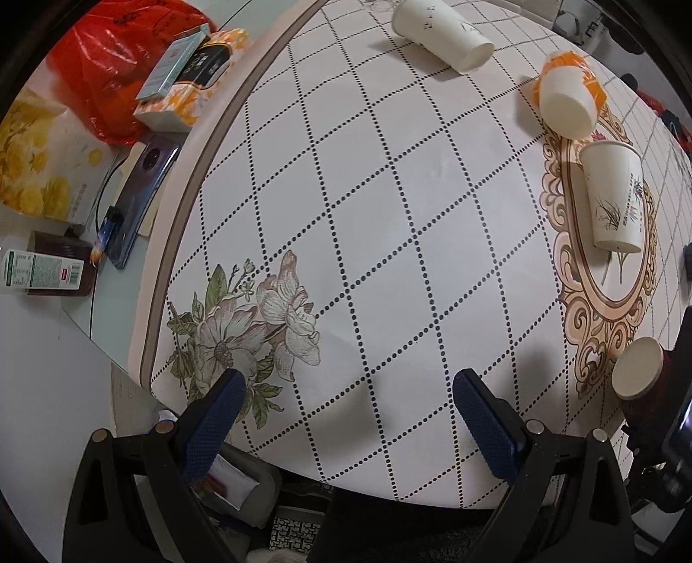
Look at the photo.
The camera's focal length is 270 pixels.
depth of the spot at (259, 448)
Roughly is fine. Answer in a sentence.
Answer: The range from the camera to the spot at (259, 448) is 19 centimeters.
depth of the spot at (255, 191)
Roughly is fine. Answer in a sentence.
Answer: The range from the camera to the spot at (255, 191) is 20 centimeters.
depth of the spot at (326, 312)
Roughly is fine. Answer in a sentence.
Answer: The range from the camera to the spot at (326, 312) is 19 centimeters.
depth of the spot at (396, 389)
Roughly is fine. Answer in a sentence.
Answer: The range from the camera to the spot at (396, 389) is 18 centimeters.
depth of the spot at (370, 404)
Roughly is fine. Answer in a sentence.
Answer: The range from the camera to the spot at (370, 404) is 18 centimeters.
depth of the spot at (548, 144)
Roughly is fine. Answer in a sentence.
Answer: The range from the camera to the spot at (548, 144) is 17 centimeters.
